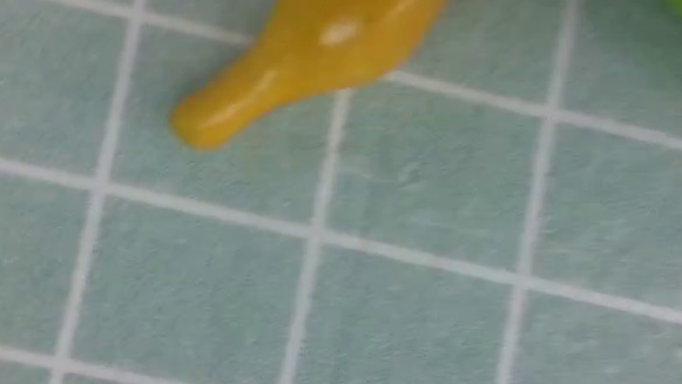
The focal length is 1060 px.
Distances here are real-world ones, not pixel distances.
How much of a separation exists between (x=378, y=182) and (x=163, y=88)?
5.4cm

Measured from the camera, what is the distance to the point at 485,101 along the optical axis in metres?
0.254

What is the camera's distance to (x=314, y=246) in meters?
0.245

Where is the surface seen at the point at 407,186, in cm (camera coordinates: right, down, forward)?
(1.6, -0.1, 24.9)

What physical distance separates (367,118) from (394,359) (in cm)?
5.7

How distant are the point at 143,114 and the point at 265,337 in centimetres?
5.8

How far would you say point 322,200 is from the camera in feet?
0.810

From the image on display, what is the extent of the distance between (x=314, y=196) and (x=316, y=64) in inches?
1.36

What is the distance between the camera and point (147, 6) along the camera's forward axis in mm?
248

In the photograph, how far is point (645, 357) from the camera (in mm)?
250

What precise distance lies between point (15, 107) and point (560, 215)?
0.129 metres

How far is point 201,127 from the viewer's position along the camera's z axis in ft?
0.770

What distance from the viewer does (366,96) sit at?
0.251 metres

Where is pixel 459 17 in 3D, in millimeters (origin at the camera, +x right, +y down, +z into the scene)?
(29, -42, 256)

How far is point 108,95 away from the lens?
0.244 metres

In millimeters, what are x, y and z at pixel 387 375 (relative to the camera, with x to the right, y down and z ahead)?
(11, 42, 244)

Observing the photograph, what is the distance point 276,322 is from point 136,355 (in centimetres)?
3.2

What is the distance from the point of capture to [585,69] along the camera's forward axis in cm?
25.8
